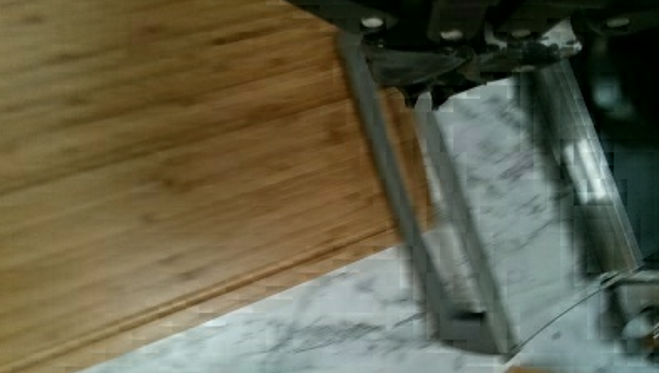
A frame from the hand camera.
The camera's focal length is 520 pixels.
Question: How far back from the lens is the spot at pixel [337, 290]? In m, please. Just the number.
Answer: 0.437

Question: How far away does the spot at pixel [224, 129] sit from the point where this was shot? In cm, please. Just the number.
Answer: 41.7

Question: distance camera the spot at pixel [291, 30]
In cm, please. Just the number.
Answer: 44.8

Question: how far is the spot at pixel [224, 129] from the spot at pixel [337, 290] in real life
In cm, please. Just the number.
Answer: 16.3

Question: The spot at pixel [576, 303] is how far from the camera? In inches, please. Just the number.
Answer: 19.6

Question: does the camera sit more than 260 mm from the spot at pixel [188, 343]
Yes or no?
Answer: yes

